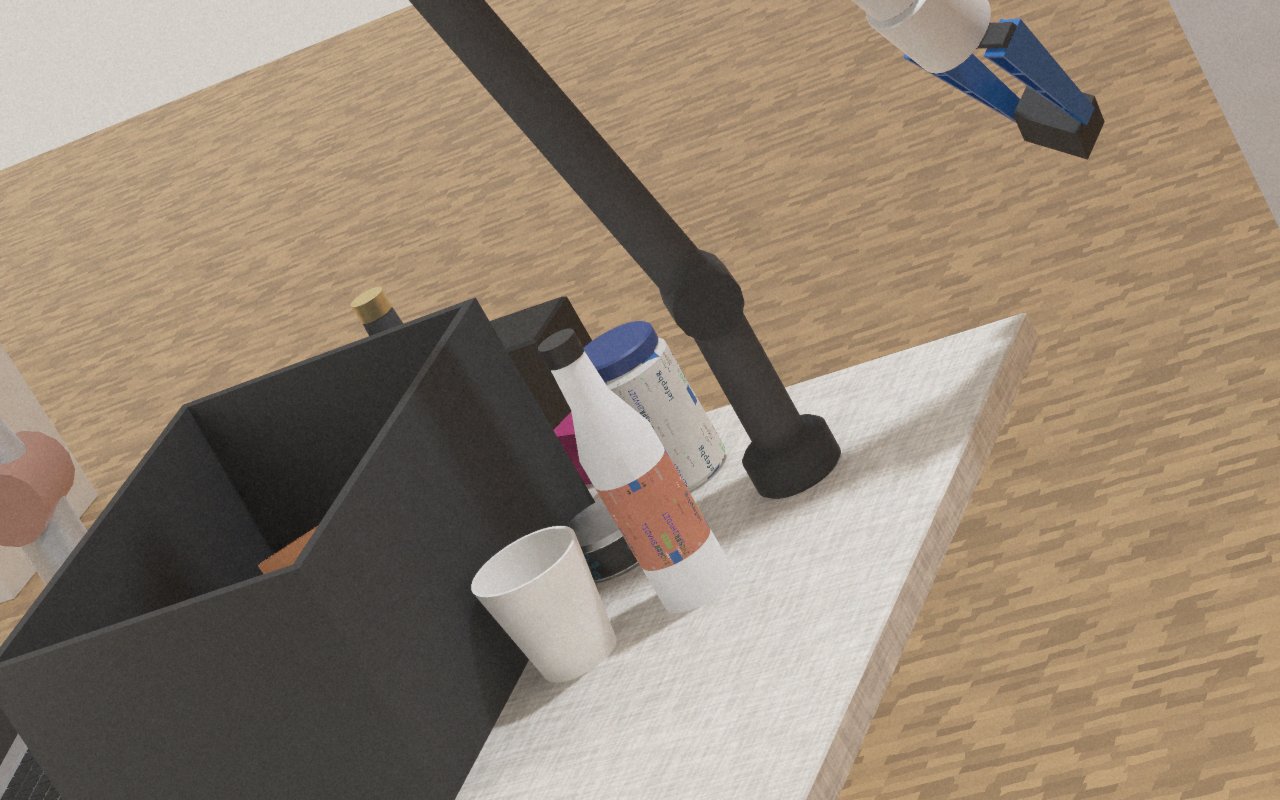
Operator: i need the depth for the cup at (548, 603)
a: 4 feet
b: 37 feet
c: 9 feet
d: 18 feet
Robot: c
Operator: Compute the depth of the bottle at (638, 483) in camera coordinates.
a: 19 feet
b: 27 feet
c: 9 feet
d: 13 feet
Robot: c
Operator: Which is further into the scene, point (461, 51) or point (935, 750)?
a: point (461, 51)
b: point (935, 750)
Robot: b
Operator: What distance separates the block at (1057, 125) from the camera?
a: 6 feet
b: 9 feet
c: 3 feet
d: 14 feet
Robot: b
Operator: Calculate the distance from the cup at (548, 603) to the block at (1057, 125).
a: 2 feet
b: 1 foot
Robot: a
